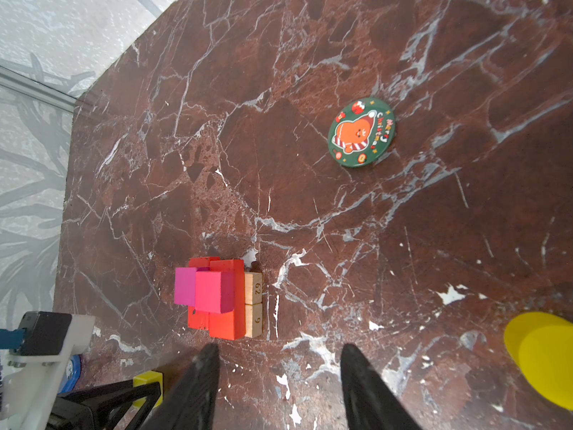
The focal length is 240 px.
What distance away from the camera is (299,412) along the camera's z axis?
18.8 centimetres

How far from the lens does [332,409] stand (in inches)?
6.89

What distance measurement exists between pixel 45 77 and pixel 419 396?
84.8 cm

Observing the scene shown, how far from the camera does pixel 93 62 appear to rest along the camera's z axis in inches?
20.06

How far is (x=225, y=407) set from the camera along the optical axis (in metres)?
0.225

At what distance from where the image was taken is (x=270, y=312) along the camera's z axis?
21.2 cm

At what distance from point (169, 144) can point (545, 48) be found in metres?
0.357

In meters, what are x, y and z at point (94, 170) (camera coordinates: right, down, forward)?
(-0.377, -0.082, 0.459)

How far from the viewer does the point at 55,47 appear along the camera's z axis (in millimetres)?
472

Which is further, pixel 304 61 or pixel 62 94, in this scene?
pixel 62 94

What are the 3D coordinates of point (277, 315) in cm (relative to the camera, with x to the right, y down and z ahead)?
(-0.9, 8.1, 20.8)

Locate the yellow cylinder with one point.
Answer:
(567, 364)

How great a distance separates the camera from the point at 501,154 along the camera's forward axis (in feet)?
0.476

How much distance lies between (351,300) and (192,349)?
0.187 meters

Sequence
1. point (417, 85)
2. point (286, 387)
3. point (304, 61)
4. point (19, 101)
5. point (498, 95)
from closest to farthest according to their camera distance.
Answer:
point (498, 95)
point (417, 85)
point (286, 387)
point (304, 61)
point (19, 101)

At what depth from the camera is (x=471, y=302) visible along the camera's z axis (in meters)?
0.144

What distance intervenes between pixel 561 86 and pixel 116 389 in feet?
1.388

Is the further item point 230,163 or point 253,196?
point 230,163
